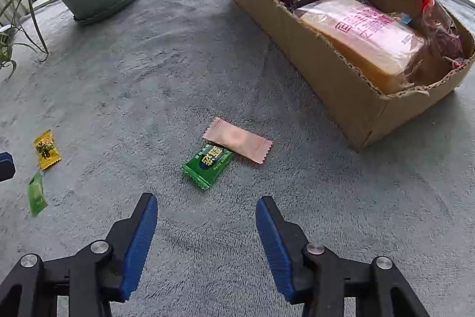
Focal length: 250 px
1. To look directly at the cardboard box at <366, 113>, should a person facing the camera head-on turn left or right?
left
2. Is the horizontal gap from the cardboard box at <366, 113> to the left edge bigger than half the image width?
yes
